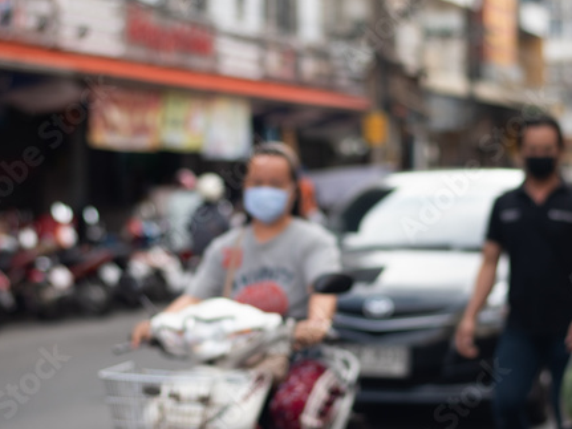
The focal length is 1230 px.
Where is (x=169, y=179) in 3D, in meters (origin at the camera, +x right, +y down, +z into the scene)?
(-2.43, -0.72, 25.69)

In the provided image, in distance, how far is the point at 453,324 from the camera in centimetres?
788

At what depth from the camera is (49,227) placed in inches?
677

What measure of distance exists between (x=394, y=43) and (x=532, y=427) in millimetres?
26884

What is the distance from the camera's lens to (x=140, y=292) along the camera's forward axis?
16805mm

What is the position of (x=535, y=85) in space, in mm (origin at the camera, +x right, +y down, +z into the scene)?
(10558, -5448, 51693)

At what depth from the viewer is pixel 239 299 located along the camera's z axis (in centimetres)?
465

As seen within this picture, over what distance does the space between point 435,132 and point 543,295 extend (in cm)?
3444

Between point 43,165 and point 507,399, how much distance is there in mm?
17614

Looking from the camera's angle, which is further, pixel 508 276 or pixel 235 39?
pixel 235 39

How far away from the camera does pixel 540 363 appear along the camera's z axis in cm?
575

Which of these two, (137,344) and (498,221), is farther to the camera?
(498,221)

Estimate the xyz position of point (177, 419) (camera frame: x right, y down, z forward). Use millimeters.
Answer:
(-343, 646, 3906)

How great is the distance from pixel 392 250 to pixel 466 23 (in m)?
34.9

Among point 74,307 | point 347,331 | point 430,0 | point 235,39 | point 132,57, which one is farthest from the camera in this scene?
point 430,0

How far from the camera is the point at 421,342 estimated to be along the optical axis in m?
7.84

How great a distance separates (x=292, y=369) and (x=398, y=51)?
3218 centimetres

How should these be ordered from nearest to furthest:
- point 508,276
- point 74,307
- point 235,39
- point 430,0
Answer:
point 508,276 < point 74,307 < point 235,39 < point 430,0

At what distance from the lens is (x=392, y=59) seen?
33.4 metres

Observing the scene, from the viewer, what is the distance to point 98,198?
941 inches

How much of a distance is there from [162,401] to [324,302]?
0.82 meters

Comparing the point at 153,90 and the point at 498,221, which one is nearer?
the point at 498,221

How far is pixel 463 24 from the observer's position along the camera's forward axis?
136 ft
